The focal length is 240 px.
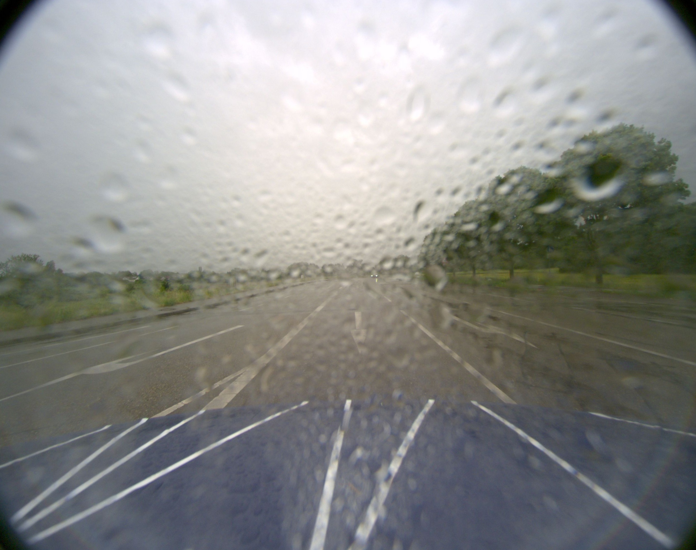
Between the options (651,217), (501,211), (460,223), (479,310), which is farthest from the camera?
(460,223)

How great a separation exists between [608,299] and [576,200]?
7.37m

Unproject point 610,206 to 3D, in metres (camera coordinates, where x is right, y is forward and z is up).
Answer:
(16.55, 15.51, 4.50)

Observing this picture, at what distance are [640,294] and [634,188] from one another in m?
6.49

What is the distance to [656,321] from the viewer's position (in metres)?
7.22

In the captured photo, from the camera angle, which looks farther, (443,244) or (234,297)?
(443,244)

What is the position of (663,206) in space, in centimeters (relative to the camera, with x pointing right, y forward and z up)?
(1839, 1431, 417)

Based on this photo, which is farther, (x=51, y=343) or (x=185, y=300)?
(x=185, y=300)

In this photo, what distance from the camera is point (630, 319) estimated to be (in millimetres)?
7561

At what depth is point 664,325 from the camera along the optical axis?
6.58 m

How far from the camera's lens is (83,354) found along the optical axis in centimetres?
598

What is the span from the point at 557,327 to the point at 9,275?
165 ft

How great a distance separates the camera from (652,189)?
1399 centimetres

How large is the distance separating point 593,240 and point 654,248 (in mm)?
38855

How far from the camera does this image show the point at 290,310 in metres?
11.8

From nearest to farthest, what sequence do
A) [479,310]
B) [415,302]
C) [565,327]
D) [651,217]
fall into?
[565,327]
[479,310]
[415,302]
[651,217]

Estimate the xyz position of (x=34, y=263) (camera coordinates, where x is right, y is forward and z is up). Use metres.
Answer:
(-38.02, 29.50, 1.73)

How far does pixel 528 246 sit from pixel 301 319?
26556 millimetres

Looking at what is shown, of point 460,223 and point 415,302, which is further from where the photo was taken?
point 460,223

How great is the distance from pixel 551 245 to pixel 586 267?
132 ft

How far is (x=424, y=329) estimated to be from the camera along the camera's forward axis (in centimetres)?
675

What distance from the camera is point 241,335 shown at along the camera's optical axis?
23.4ft

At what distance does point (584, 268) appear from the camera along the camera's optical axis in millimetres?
51161
